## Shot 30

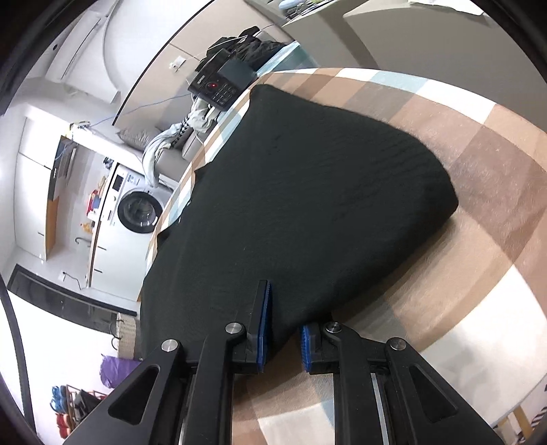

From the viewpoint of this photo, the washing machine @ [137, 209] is 165.9 cm away.
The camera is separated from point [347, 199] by 11.1 cm.
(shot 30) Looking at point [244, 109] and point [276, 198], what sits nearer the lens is point [276, 198].
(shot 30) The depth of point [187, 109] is 174.6 cm.
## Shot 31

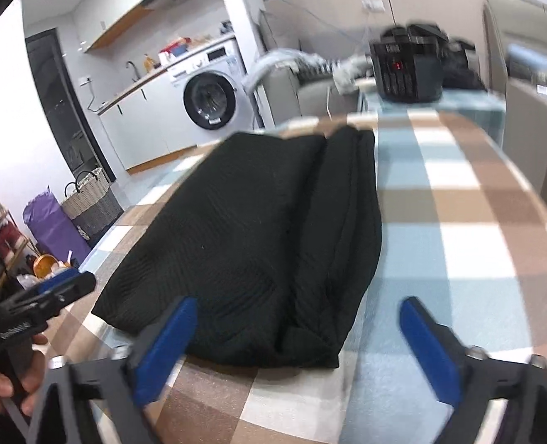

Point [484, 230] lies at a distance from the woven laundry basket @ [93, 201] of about 156.9 cm.
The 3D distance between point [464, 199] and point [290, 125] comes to 39.7 cm.
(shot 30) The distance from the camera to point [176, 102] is 166.8 cm.
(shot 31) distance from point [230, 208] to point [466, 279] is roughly 23.4 cm
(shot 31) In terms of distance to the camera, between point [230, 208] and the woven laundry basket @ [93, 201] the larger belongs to the woven laundry basket @ [93, 201].
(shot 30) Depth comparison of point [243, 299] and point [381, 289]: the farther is point [243, 299].
